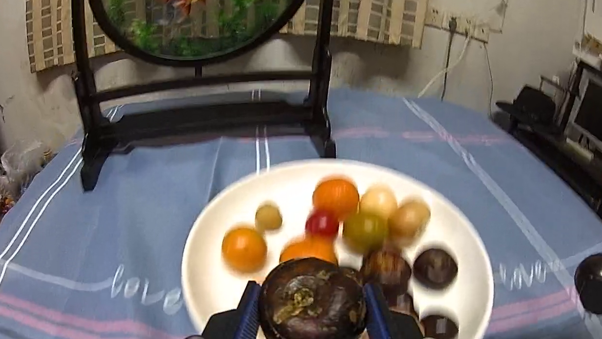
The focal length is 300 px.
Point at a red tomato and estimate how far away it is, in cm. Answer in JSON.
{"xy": [323, 224], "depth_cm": 26.1}
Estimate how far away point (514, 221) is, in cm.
31.6
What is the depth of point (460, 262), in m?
0.249
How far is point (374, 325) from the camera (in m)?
0.097
